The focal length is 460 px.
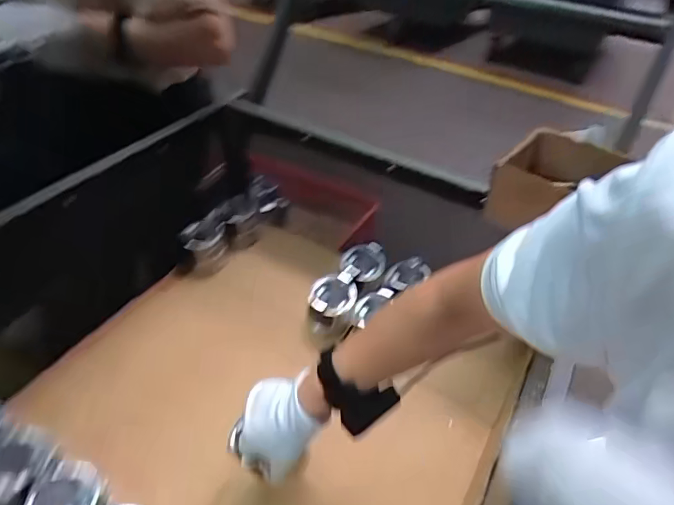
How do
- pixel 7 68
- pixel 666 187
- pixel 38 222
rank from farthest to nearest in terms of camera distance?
pixel 38 222
pixel 7 68
pixel 666 187

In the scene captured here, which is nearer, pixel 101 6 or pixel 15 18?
pixel 15 18

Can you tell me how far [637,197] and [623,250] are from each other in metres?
0.024

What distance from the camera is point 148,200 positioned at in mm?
1004

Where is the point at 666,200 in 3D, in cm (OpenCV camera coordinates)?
(13.9, -2.2, 18.8)

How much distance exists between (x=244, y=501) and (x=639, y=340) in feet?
1.858

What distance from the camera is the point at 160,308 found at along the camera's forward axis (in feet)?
2.949

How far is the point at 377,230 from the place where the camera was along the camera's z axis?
151.3cm

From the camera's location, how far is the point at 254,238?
3.191 feet

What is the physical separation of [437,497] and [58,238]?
3.013 feet

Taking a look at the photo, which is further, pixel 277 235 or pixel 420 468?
pixel 277 235

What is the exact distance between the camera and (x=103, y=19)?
732 mm

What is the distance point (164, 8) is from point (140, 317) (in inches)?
21.43

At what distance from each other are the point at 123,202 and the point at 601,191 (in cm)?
96.2

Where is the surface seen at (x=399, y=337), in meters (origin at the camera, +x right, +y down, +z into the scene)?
(0.060, 0.081, 0.431)

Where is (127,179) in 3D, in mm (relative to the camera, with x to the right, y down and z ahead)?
(-420, -146, 948)

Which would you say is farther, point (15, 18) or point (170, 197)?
point (170, 197)

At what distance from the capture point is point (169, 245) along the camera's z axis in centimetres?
111.9

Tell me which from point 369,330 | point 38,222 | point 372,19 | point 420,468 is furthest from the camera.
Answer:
point 372,19

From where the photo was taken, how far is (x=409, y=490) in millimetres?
654

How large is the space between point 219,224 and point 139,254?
29.4 cm

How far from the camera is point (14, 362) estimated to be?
3.927 feet

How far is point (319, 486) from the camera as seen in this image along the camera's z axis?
2.061 feet
